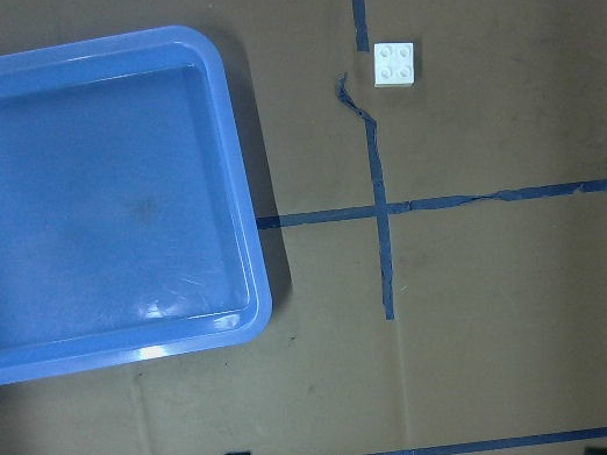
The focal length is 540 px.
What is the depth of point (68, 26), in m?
0.447
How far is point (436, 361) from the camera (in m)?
0.509
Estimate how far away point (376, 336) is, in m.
0.503
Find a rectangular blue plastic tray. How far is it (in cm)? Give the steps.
Location: (133, 261)
Edges: (83, 42), (138, 359)
Span in pixels = sqrt((138 - 83)**2 + (359 - 42)**2) = 322 px
Physical span ~ 26.2 cm
Distance from the camera = focal length * physical span / span in pixels = 540 * 26.2 / 322 = 43.9 cm
